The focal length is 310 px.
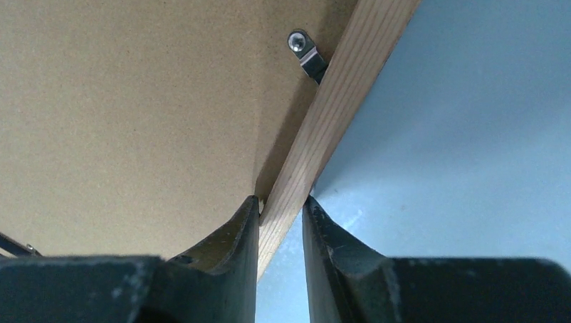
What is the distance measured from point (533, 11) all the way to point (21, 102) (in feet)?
0.82

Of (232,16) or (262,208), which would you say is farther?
(262,208)

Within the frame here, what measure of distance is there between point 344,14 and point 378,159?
5.8cm

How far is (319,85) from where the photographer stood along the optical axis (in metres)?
0.12

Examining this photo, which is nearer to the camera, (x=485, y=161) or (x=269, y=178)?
(x=485, y=161)

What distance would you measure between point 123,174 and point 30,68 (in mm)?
74

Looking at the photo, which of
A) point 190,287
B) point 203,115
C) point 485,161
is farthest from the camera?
point 203,115

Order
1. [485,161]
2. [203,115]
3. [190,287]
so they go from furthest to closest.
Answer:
[203,115]
[485,161]
[190,287]

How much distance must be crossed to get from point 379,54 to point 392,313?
93mm

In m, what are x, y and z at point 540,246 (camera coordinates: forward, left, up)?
(0.128, -0.107, -0.036)

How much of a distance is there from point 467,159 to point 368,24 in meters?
0.06

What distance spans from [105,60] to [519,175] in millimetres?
185

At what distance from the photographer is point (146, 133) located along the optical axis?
163 millimetres

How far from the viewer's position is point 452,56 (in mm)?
102

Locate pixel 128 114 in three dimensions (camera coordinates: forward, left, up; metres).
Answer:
(0.160, 0.083, 0.025)

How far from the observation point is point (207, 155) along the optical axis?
6.21 inches

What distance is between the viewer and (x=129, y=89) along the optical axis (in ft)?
0.49

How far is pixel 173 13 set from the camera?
0.12 m

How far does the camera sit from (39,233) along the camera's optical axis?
10.75 inches

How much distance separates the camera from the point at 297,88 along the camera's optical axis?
4.86 inches

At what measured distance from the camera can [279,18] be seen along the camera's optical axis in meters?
0.11

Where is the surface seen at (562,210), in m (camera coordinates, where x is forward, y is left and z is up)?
(0.117, -0.106, -0.019)
